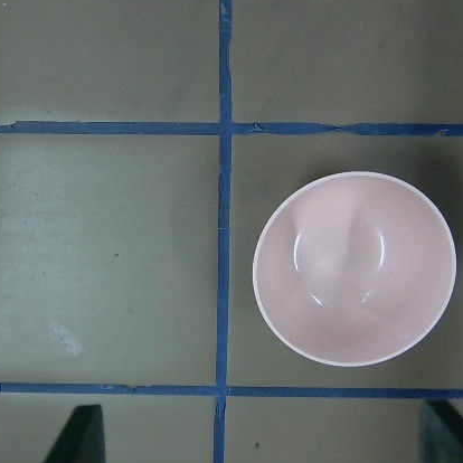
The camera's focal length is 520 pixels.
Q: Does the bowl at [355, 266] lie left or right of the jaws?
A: right
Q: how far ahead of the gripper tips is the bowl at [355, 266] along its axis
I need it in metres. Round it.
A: 0.29
